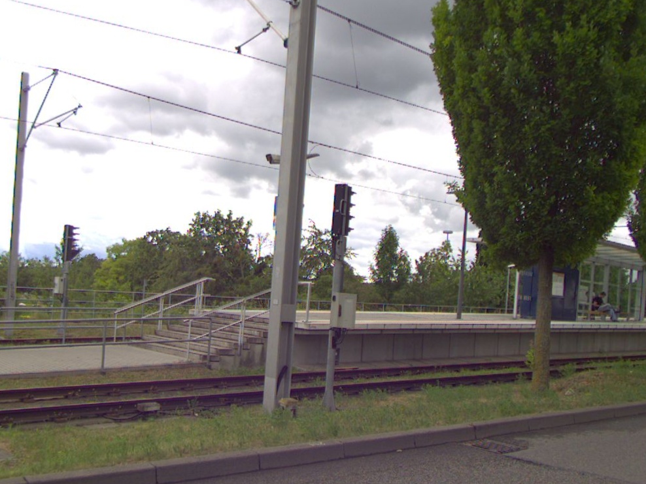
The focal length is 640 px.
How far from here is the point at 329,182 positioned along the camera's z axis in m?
9.89

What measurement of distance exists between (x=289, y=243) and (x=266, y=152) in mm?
1396

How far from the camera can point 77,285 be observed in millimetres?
24694

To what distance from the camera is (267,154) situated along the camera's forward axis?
32.6ft

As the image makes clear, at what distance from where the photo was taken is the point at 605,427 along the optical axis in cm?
817

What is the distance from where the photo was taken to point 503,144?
10866mm

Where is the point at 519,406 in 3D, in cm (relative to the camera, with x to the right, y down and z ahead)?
(247, 205, 871)

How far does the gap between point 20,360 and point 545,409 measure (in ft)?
29.8

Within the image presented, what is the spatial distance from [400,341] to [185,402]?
9196 millimetres

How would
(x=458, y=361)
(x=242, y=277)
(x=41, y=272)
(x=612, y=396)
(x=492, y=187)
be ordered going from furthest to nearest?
(x=242, y=277), (x=41, y=272), (x=458, y=361), (x=492, y=187), (x=612, y=396)

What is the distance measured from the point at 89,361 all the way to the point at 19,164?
8967mm

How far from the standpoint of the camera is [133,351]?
1362cm

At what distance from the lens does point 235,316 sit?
14.2 m

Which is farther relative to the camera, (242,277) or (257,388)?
(242,277)

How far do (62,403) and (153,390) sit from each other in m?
2.46

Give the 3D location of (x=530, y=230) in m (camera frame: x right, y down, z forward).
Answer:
(3.23, -0.14, 11.05)

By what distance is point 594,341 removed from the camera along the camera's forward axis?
25496 mm

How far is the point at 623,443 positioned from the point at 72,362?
8962 mm

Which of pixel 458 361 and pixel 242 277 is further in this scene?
pixel 242 277

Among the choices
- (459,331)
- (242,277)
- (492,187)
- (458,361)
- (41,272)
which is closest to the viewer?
(492,187)

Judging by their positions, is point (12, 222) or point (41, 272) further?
point (41, 272)

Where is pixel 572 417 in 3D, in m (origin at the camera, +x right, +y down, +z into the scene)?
(3.15, 2.19, 8.83)

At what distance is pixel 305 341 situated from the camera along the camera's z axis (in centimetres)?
1566
